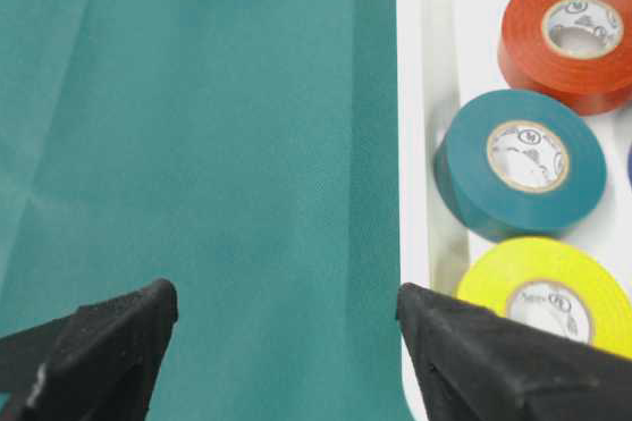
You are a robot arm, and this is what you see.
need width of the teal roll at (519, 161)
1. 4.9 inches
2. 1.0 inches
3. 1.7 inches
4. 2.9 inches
4
